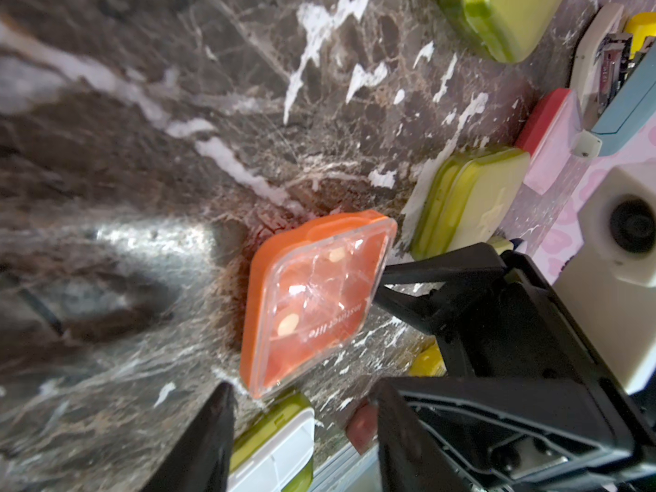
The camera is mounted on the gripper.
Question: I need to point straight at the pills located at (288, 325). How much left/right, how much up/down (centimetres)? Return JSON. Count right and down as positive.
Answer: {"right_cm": -0.6, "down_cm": -0.1}

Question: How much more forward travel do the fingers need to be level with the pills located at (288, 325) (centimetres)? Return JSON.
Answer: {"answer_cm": 2.7}

